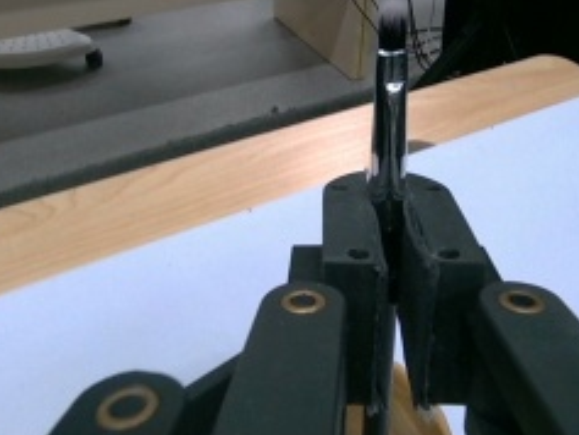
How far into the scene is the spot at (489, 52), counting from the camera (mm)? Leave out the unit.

1366

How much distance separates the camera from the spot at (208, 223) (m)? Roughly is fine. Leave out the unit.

0.32

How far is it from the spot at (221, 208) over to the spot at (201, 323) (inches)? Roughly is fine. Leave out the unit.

4

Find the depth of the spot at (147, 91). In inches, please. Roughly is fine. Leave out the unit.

64

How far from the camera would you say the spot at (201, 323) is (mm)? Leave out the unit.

267

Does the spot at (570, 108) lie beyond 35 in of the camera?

No.

